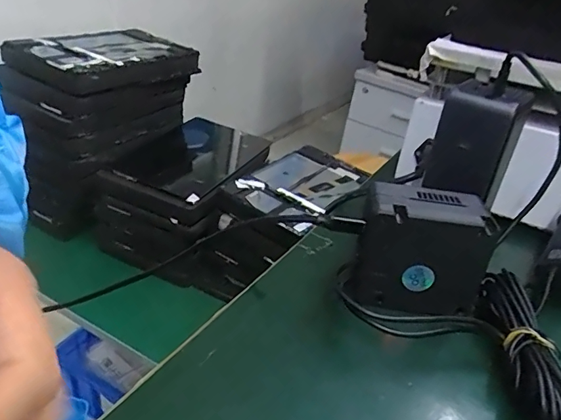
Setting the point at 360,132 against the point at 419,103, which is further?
the point at 360,132

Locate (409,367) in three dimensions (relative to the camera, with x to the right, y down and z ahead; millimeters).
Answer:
(74, 91, 257)

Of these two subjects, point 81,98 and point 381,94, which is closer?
point 81,98

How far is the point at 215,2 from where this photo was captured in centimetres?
183.8

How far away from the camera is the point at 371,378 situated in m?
0.251

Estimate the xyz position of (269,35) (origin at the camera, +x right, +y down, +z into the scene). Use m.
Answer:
(-0.049, -0.741, 1.898)

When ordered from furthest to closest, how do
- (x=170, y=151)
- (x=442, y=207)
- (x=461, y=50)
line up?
(x=170, y=151) → (x=461, y=50) → (x=442, y=207)

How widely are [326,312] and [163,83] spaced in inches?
21.06

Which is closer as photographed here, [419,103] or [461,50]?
[461,50]

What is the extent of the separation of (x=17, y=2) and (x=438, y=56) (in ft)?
5.463

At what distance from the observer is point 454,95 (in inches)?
12.38

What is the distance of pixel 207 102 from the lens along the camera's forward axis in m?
1.978

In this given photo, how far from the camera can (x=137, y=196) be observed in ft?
2.005

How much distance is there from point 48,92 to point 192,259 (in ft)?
0.967

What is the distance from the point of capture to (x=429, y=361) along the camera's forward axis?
0.258m

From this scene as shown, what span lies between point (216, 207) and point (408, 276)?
361 mm

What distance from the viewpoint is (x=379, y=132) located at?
1502 mm

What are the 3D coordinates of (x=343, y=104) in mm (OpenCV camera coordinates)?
(311, -517, 2199)

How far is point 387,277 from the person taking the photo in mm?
296

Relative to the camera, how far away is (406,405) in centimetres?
23.8

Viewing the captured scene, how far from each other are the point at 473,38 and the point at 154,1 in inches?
68.95

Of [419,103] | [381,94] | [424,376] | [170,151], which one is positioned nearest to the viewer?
[424,376]

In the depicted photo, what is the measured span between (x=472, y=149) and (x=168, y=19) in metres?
1.839
